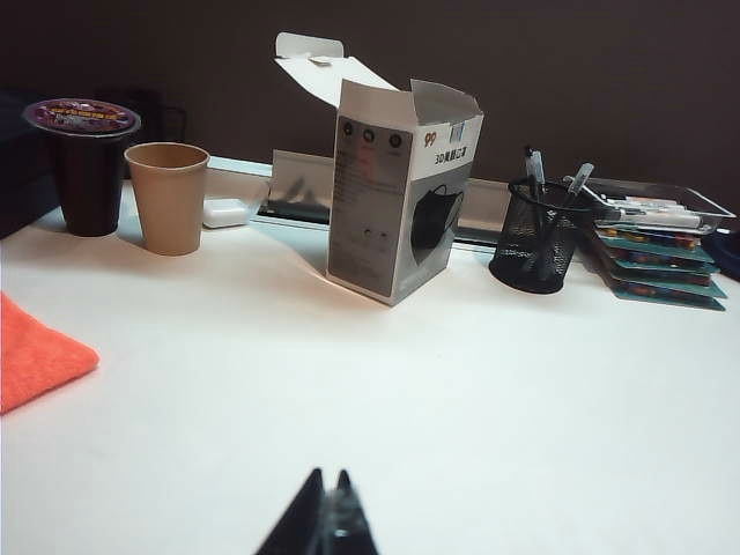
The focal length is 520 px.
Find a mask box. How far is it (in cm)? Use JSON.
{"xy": [400, 191], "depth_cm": 44.2}
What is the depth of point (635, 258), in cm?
60.5
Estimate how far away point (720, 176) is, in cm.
72.6
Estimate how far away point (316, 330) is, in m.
0.445
